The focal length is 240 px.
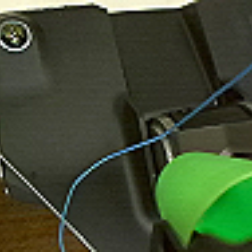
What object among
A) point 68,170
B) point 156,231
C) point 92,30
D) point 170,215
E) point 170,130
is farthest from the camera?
point 92,30

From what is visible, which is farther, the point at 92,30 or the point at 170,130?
the point at 92,30

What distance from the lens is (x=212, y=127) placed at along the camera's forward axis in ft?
0.91

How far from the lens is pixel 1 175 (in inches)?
14.73

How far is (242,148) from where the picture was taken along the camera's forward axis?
24.4cm

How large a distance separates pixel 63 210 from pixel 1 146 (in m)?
0.14

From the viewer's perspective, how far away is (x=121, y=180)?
384 millimetres

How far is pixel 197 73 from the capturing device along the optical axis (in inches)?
19.95

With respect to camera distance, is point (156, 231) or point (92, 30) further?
point (92, 30)

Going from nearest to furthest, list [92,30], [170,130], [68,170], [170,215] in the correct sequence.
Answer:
[170,215]
[170,130]
[68,170]
[92,30]

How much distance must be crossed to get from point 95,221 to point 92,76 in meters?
0.24

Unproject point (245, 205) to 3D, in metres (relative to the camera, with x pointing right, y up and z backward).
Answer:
(0.088, -0.059, -0.180)

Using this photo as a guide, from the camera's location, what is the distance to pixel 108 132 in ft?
1.32

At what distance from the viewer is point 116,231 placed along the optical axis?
366 mm

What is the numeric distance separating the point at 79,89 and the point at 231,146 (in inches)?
10.28

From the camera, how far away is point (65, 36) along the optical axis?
430 millimetres

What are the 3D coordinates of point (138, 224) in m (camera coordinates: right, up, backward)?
(0.018, -0.150, -0.372)

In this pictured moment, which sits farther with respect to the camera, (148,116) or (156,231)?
(148,116)

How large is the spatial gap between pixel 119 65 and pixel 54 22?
137 mm

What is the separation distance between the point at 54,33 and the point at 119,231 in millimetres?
347

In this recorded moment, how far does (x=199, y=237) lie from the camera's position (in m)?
0.09

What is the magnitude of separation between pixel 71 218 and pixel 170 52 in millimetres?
366

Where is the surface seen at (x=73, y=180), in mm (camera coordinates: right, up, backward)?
(-82, -86, -380)
